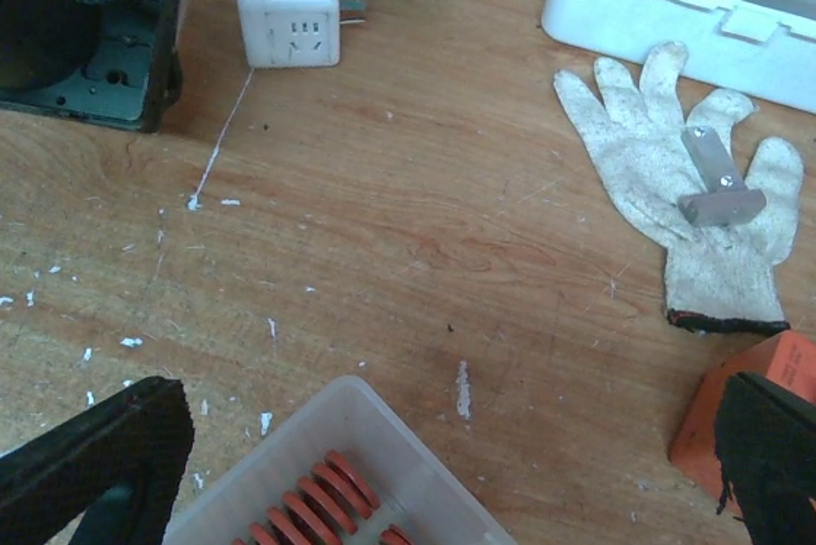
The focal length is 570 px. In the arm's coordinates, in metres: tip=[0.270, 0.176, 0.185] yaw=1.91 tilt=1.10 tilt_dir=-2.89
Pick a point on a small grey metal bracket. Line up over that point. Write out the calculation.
Small grey metal bracket: pixel (730, 205)
Spot straight below the gripper: (390, 522)
Error right in the image ≈ 0.187 m
Error up in the image ≈ 0.164 m
Image right, in the arm's axes = (cos(yaw), sin(yaw)) = (cos(1.91), sin(1.91)) = (-0.333, 0.943)
Image up, in the arm's axes = (-sin(yaw), cos(yaw)) = (-0.943, -0.333)
Move = error right × image right + error up × image up = 0.187 × (-0.333, 0.943) + 0.164 × (-0.943, -0.333) = (-0.217, 0.122) m
Goal = tip + move = (0.270, 0.176) + (-0.217, 0.122) = (0.053, 0.298) m
Length of the move = √((-0.217)² + 0.122²) = 0.249 m
Already lined up (within 0.02 m)? 0.249 ≥ 0.02, so no
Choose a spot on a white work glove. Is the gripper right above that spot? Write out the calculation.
White work glove: pixel (720, 268)
Spot straight below the gripper: (390, 522)
Error right in the image ≈ 0.179 m
Error up in the image ≈ 0.130 m
Image right, in the arm's axes = (cos(yaw), sin(yaw)) = (cos(1.91), sin(1.91)) = (-0.333, 0.943)
Image up, in the arm's axes = (-sin(yaw), cos(yaw)) = (-0.943, -0.333)
Move = error right × image right + error up × image up = 0.179 × (-0.333, 0.943) + 0.130 × (-0.943, -0.333) = (-0.182, 0.126) m
Goal = tip + move = (0.270, 0.176) + (-0.182, 0.126) = (0.088, 0.302) m
Length of the move = √((-0.182)² + 0.126²) = 0.221 m
Lined up (within 0.02 m)? 0.221 ≥ 0.02, so no
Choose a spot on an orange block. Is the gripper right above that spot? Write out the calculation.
Orange block: pixel (791, 361)
Spot straight below the gripper: (390, 522)
Error right in the image ≈ 0.161 m
Error up in the image ≈ 0.056 m
Image right, in the arm's axes = (cos(yaw), sin(yaw)) = (cos(1.91), sin(1.91)) = (-0.333, 0.943)
Image up, in the arm's axes = (-sin(yaw), cos(yaw)) = (-0.943, -0.333)
Move = error right × image right + error up × image up = 0.161 × (-0.333, 0.943) + 0.056 × (-0.943, -0.333) = (-0.106, 0.133) m
Goal = tip + move = (0.270, 0.176) + (-0.106, 0.133) = (0.164, 0.309) m
Length of the move = √((-0.106)² + 0.133²) = 0.170 m
Lined up (within 0.02 m)? 0.170 ≥ 0.02, so no
